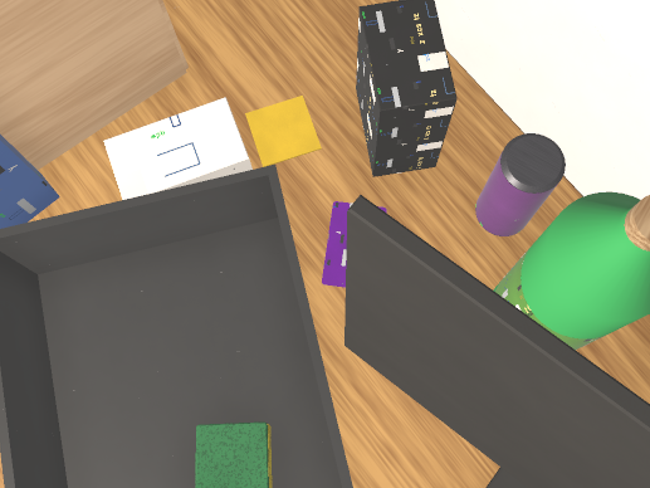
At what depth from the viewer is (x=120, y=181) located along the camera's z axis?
70.3 cm

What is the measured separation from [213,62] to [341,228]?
229mm

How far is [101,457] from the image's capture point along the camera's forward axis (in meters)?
0.706

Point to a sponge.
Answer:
(238,469)

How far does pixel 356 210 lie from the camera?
28.5 cm

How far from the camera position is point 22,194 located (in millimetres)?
727

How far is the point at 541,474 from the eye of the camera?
0.489 m

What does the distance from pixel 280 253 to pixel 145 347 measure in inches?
6.22

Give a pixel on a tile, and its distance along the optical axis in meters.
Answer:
(283, 131), 0.792 meters

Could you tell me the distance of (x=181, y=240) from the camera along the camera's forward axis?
761 mm

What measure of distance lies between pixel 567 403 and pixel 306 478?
1.433 feet

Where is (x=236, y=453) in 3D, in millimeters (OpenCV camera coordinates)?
(-76, 181, 668)

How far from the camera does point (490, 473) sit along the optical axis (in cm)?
69.8

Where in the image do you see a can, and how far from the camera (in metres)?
[519, 184], 0.633 metres

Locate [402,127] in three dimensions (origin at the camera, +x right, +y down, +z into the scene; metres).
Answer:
(0.068, -0.101, 0.671)

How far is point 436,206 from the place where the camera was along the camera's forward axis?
0.769 m
